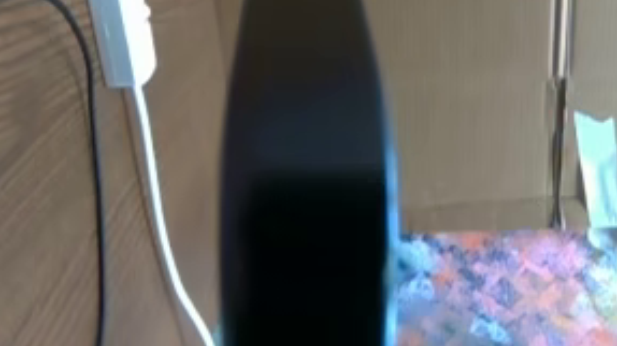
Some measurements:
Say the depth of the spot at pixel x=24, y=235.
It's about 0.393 meters away.
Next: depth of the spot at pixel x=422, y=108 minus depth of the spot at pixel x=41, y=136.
I'd say 0.512 meters.
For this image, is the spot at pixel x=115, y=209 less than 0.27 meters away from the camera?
nope
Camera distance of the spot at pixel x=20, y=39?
About 0.396 meters.
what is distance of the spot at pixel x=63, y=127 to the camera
Roughly 0.447 meters from the viewpoint.
